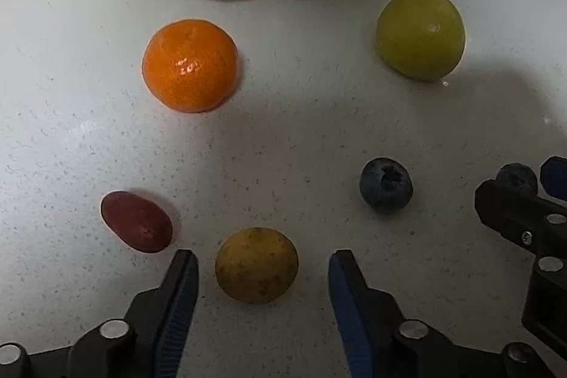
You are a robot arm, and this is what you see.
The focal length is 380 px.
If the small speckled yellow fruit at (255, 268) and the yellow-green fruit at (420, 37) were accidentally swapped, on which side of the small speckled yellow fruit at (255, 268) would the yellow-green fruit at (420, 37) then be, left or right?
left

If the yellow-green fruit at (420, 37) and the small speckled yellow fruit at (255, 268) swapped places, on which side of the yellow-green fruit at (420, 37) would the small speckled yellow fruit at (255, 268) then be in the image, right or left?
right

